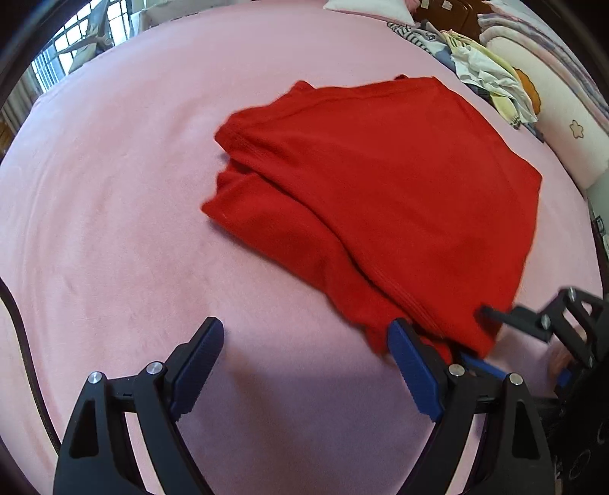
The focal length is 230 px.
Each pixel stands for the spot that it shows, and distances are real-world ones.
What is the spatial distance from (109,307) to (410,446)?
19.8 cm

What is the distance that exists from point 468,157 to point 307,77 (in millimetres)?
206

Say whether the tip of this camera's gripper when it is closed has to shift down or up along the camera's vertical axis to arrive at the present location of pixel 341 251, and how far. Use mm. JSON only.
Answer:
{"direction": "up", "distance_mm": 38}

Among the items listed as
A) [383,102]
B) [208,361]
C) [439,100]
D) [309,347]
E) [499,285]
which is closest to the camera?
[208,361]

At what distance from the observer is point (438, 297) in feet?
0.39

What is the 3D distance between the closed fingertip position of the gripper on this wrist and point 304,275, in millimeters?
26

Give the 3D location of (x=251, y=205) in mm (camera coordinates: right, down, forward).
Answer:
(-28, -28, 122)

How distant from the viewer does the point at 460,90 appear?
0.33 metres

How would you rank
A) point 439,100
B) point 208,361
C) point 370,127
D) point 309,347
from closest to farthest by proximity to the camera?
point 208,361 → point 309,347 → point 370,127 → point 439,100

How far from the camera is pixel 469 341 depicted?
0.11 metres

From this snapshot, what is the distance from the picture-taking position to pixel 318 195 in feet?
0.42

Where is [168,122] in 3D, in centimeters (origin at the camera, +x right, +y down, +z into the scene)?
(-12.7, -12.8, 16.8)

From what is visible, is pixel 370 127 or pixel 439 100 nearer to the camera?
pixel 370 127

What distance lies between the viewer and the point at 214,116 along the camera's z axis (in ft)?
0.57

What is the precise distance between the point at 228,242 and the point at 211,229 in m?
0.01

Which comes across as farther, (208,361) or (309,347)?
(309,347)

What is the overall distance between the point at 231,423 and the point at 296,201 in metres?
0.13

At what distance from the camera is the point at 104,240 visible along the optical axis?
117 mm

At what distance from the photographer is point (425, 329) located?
11.5 centimetres

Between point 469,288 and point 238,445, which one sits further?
point 469,288

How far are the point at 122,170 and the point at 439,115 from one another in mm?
336

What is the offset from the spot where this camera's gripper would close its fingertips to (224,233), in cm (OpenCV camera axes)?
(-4.6, -4.9, 0.2)

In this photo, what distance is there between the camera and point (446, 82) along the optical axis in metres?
0.33

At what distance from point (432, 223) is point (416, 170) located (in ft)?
0.16

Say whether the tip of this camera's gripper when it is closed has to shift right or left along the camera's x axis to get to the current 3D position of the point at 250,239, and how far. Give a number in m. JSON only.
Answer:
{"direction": "left", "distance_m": 0.028}

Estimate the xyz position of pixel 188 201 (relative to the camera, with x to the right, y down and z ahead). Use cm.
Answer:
(-7.5, -3.7, 13.8)

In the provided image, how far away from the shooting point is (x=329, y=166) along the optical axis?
13.8 centimetres
